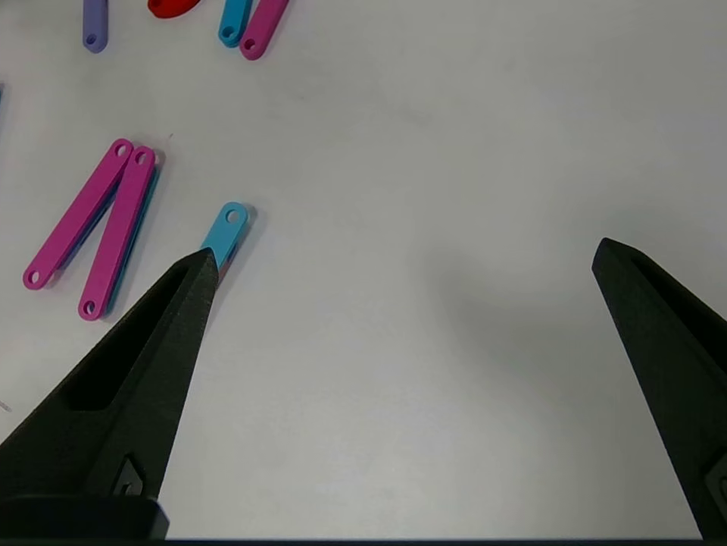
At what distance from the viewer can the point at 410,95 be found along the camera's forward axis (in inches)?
13.01

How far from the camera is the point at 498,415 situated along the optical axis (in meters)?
0.27

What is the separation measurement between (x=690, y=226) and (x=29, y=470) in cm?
31.2

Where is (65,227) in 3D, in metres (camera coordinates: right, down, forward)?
(-0.218, -0.034, 0.362)

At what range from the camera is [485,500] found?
0.872 ft

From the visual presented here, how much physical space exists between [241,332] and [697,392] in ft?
0.90

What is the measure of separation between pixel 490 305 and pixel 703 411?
0.21 m

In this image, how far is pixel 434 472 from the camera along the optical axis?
27.6 centimetres

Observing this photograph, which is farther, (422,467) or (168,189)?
(168,189)

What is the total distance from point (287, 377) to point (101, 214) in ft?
0.63

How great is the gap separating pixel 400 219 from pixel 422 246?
2.3cm

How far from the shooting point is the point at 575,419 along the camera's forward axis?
0.868 ft

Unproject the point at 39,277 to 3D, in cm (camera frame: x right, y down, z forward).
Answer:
(-23.6, 0.4, 35.9)

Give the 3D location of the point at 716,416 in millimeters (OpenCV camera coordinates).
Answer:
(58, 23, 79)

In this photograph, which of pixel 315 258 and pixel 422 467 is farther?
pixel 315 258

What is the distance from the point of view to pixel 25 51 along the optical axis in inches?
16.84

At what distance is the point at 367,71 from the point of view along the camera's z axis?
342mm

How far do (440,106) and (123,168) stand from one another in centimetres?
23.2

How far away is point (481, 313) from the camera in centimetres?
28.9

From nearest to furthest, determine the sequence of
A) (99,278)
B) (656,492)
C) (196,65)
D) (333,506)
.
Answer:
(656,492), (333,506), (99,278), (196,65)

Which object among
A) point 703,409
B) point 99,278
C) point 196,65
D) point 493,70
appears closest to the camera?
point 703,409

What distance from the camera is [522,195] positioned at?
0.30 metres
